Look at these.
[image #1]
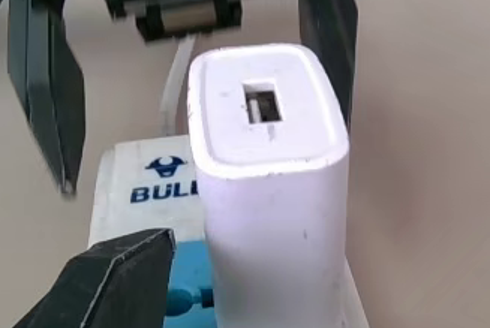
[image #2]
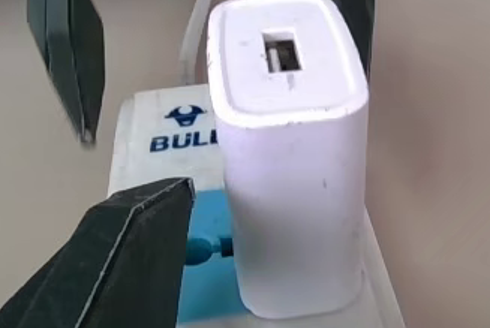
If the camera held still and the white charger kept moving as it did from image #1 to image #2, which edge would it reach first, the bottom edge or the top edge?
the top edge

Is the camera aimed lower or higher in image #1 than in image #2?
higher

